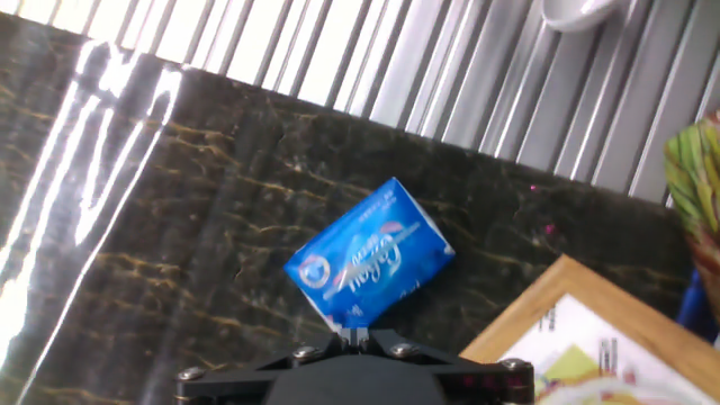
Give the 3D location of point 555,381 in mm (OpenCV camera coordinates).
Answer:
(164, 157, 436)

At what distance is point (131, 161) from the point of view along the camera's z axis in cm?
54.0

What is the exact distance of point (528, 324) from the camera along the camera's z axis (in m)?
0.488

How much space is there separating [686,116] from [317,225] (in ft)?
1.301

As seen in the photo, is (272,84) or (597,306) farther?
(272,84)

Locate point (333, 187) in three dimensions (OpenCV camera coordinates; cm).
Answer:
(-3.1, -1.1, 53.2)

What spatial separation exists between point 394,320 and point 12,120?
458 millimetres

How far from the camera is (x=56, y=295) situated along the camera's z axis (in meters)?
0.537

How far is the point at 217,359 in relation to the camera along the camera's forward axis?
528 mm

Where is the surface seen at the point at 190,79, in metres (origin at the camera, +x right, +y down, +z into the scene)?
(-0.184, -0.126, 0.543)

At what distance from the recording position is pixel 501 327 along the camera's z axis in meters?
0.497

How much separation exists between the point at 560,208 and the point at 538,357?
15.2cm

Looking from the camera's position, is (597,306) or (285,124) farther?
(285,124)

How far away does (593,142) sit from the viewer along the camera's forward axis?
0.526m

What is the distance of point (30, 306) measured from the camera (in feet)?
1.762

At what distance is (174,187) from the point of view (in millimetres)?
537

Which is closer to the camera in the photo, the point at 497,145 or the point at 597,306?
the point at 597,306

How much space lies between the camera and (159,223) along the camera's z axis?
0.536 metres

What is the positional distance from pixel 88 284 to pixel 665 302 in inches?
23.33

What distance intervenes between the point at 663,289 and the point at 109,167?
0.584 metres

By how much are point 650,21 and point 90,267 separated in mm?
639
